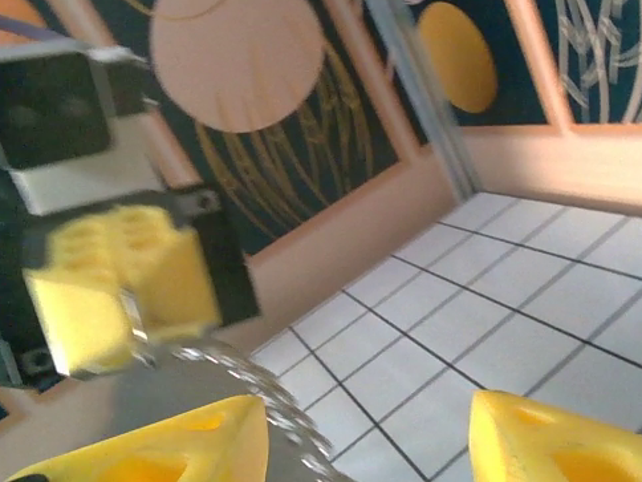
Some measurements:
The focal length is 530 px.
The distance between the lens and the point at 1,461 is 768 millimeters.
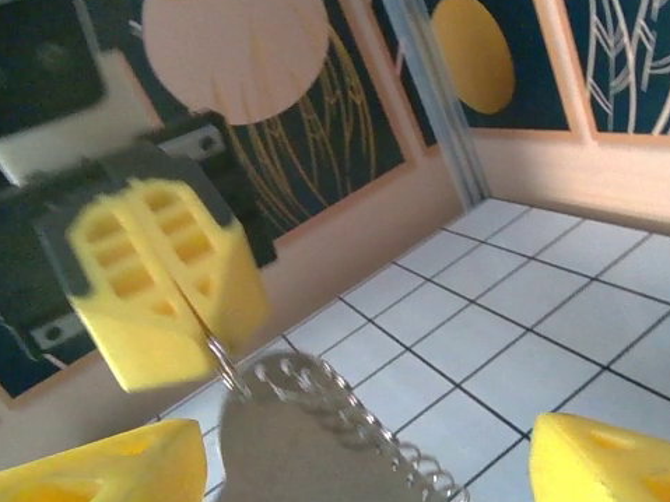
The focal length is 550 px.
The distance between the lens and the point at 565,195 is 767 millimeters.
